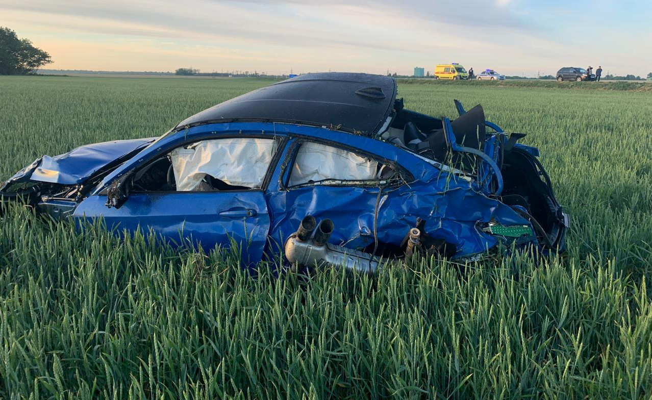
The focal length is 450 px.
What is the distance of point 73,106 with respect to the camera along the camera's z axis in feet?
58.0

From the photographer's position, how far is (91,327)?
2566 mm

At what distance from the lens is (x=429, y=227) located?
308cm

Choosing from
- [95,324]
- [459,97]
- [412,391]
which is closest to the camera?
[412,391]

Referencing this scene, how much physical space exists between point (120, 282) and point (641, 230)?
4242 mm

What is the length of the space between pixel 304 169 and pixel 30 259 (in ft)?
7.06

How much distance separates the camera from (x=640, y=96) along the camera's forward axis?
102ft

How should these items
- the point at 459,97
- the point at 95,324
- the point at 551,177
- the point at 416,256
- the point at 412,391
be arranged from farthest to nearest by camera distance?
the point at 459,97, the point at 551,177, the point at 416,256, the point at 95,324, the point at 412,391

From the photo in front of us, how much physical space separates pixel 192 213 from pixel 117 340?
125cm

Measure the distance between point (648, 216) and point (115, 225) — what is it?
4866 millimetres

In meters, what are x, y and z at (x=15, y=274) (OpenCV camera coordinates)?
(-2.23, 0.53, 3.25)

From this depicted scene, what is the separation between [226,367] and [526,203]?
2.56 m

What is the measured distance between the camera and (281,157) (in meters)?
3.22

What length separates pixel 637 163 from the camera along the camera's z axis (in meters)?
7.08

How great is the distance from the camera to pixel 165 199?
11.3 ft

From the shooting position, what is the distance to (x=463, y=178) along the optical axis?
3021 mm

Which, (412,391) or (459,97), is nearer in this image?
(412,391)

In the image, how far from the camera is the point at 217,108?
11.9 feet

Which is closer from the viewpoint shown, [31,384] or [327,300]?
[31,384]

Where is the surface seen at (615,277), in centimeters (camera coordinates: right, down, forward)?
(212, 57, 332)

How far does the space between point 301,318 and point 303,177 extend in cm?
107

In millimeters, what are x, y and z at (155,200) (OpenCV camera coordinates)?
(-1296, 6, 3447)

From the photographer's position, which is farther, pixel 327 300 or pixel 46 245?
pixel 46 245
